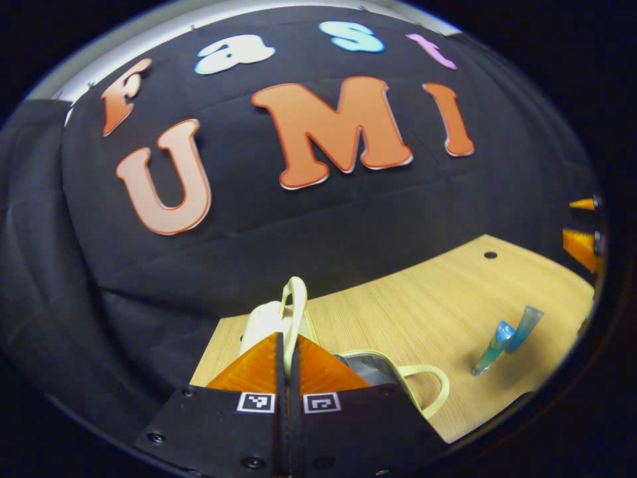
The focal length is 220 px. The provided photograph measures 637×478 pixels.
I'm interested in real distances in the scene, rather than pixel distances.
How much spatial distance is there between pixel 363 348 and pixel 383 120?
67.6 cm

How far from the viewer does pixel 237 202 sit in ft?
1.726

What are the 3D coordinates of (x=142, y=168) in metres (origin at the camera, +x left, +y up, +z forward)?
(0.499, 0.241, 0.427)

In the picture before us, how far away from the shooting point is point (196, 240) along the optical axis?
54.2 centimetres

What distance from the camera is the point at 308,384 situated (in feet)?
0.254

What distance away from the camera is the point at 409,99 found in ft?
1.580

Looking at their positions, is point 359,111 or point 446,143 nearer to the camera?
point 359,111

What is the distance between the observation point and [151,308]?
1.930 feet

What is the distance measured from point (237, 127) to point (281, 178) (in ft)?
0.654

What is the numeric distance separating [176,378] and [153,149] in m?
1.000

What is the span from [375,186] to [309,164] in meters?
0.203

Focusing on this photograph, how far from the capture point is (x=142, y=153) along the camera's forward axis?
41.0cm

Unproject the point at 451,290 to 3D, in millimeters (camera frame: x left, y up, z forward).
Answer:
(-404, -167, 529)

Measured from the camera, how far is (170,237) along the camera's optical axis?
0.521 meters

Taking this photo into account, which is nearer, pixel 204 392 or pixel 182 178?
pixel 204 392

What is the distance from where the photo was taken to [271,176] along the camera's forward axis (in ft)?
1.708

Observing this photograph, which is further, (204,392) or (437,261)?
(437,261)

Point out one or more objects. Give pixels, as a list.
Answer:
- blue-capped bottle (492, 345)
- blue tube (524, 325)
